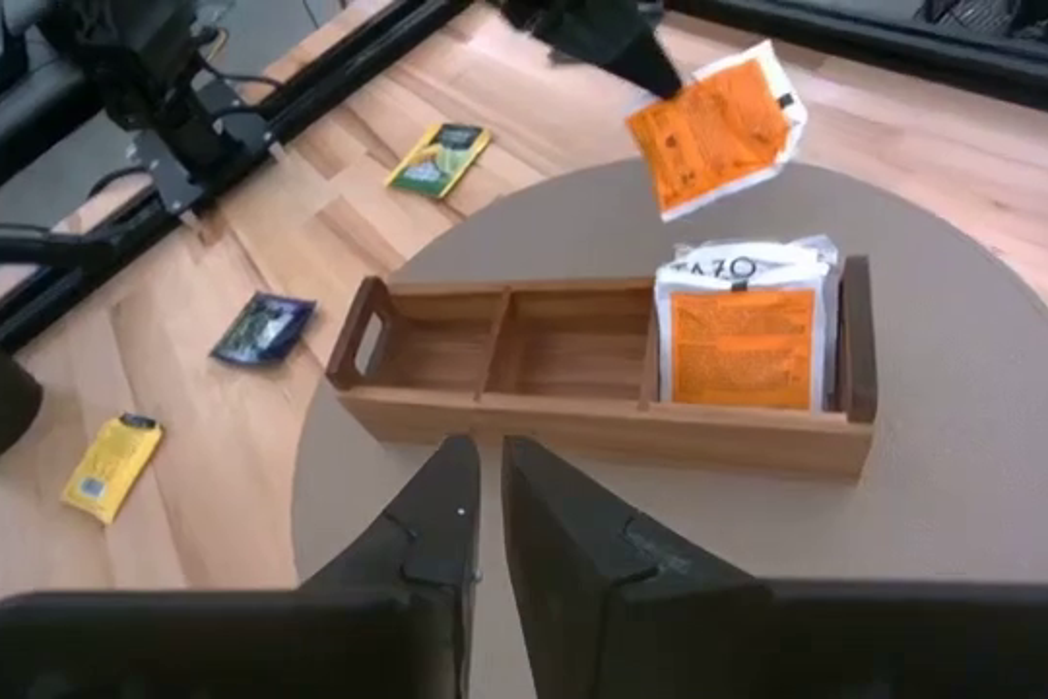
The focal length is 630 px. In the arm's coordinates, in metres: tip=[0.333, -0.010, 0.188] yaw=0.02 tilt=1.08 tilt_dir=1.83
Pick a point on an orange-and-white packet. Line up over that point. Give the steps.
Orange-and-white packet: at (717, 134)
Going straight down, the gripper lands at: (658, 678)
Gap right in the picture ≈ 0.088 m
Gap up in the picture ≈ 0.224 m
Picture right, in the arm's axes = (cos(yaw), sin(yaw)) = (cos(0.02), sin(0.02)) = (1.000, 0.020)
Picture up, in the arm's axes = (-sin(yaw), cos(yaw)) = (-0.020, 1.000)
Move = gap right × picture right + gap up × picture up = 0.088 × (1.000, 0.020) + 0.224 × (-0.020, 1.000) = (0.084, 0.226) m
Goal = tip + move = (0.333, -0.010) + (0.084, 0.226) = (0.417, 0.216) m
Length of the move = √(0.084² + 0.226²) = 0.241 m
Lined up before the move (within 0.02 m)? 0.241 ≥ 0.02, so no
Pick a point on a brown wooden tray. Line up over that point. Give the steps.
Brown wooden tray: at (523, 358)
Going straight down, the gripper lands at: (658, 678)
Gap right in the picture ≈ -0.036 m
Gap up in the picture ≈ 0.162 m
Picture right, in the arm's axes = (cos(yaw), sin(yaw)) = (cos(0.02), sin(0.02)) = (1.000, 0.020)
Picture up, in the arm's axes = (-sin(yaw), cos(yaw)) = (-0.020, 1.000)
Move = gap right × picture right + gap up × picture up = -0.036 × (1.000, 0.020) + 0.162 × (-0.020, 1.000) = (-0.039, 0.161) m
Goal = tip + move = (0.333, -0.010) + (-0.039, 0.161) = (0.294, 0.151) m
Length of the move = √((-0.039)² + 0.161²) = 0.166 m
Lined up before the move (within 0.02 m)? 0.166 ≥ 0.02, so no
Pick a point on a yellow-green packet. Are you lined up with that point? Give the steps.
Yellow-green packet: at (435, 164)
Going straight down, the gripper lands at: (658, 678)
Gap right in the picture ≈ -0.090 m
Gap up in the picture ≈ 0.374 m
Picture right, in the arm's axes = (cos(yaw), sin(yaw)) = (cos(0.02), sin(0.02)) = (1.000, 0.020)
Picture up, in the arm's axes = (-sin(yaw), cos(yaw)) = (-0.020, 1.000)
Move = gap right × picture right + gap up × picture up = -0.090 × (1.000, 0.020) + 0.374 × (-0.020, 1.000) = (-0.097, 0.372) m
Goal = tip + move = (0.333, -0.010) + (-0.097, 0.372) = (0.236, 0.362) m
Length of the move = √((-0.097)² + 0.372²) = 0.384 m
Lined up (within 0.02 m)? 0.384 ≥ 0.02, so no
